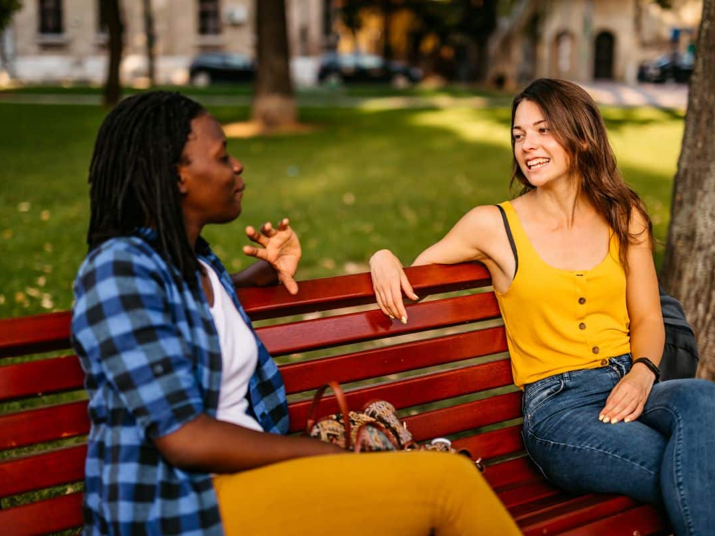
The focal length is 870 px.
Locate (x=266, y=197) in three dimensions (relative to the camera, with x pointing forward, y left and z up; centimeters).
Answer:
(1009, 105, 82)

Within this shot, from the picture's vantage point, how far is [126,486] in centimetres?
201

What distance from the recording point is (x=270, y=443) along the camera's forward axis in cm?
206

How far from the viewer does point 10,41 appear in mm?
40651

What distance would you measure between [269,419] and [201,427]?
0.50 metres

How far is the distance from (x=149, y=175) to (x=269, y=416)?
775mm

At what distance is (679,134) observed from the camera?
49.2ft

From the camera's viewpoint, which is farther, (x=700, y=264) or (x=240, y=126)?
(x=240, y=126)

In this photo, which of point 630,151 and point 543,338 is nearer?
point 543,338

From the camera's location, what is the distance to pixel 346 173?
11.9 metres

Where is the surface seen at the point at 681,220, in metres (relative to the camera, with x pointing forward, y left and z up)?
(4.18, -1.56, 0.23)

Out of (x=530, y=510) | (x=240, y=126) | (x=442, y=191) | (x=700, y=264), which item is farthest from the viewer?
(x=240, y=126)

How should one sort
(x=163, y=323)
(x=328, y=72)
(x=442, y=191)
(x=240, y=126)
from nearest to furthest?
1. (x=163, y=323)
2. (x=442, y=191)
3. (x=240, y=126)
4. (x=328, y=72)

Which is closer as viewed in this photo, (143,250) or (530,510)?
(143,250)

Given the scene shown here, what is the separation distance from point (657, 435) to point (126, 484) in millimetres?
1588

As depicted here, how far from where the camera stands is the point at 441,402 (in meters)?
5.10

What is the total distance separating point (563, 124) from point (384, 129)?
13862 millimetres

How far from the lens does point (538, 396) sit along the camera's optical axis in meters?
2.85

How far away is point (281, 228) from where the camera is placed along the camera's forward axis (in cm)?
262

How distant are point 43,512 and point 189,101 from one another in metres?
1.15

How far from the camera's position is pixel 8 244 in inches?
297

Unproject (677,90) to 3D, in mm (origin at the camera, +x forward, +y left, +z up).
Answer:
(27249, -10040, 5567)

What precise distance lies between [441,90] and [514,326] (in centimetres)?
2658
